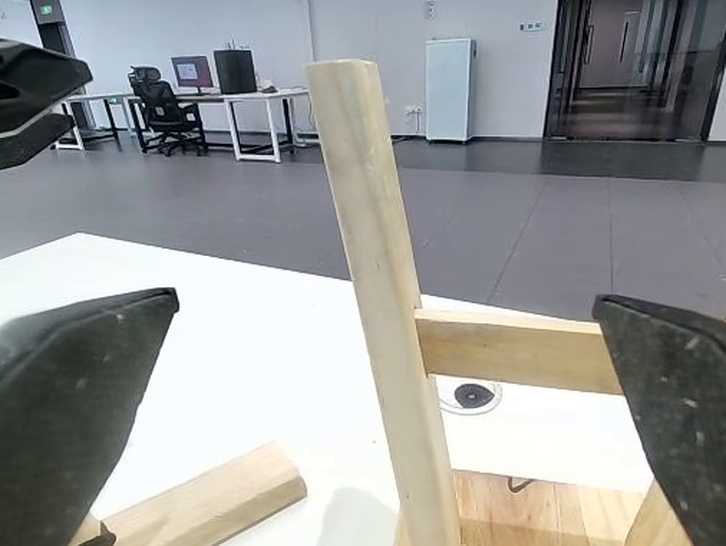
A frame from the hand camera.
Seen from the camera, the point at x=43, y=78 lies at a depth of 146 mm.
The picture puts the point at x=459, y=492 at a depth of 232 mm.
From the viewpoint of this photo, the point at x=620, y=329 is 83 mm away.
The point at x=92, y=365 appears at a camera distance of 72 mm.
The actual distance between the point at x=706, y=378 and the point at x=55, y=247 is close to 833 mm.
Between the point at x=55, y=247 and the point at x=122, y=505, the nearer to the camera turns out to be the point at x=122, y=505.
